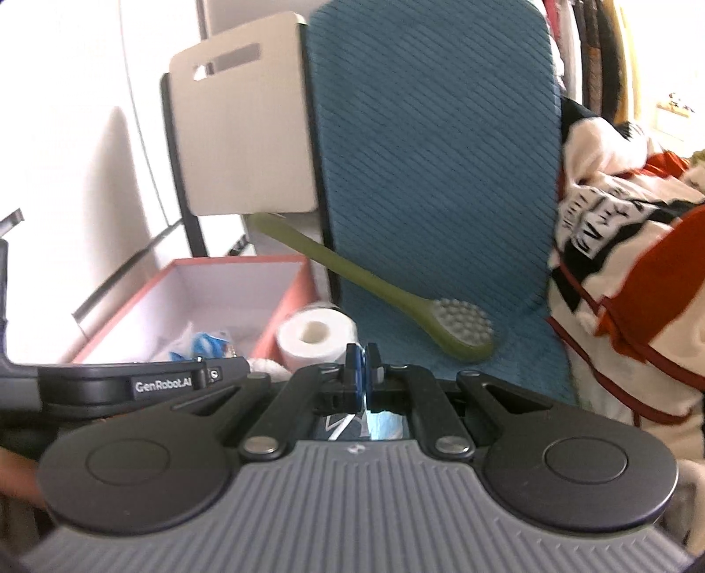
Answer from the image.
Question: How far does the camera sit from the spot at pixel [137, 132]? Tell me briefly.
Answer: Depth: 59.6 cm.

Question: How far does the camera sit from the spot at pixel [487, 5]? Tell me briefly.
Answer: Depth: 31.5 cm.

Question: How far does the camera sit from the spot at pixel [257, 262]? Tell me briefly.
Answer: Depth: 55.5 cm.

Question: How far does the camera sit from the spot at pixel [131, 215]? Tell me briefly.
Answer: Depth: 61.2 cm.

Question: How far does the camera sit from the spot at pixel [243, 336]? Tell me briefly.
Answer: Depth: 55.0 cm.

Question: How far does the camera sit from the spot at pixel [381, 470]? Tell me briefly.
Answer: Depth: 5.0 cm.

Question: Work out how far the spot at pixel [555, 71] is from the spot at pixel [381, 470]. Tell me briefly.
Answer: About 51.3 cm, straight-line.

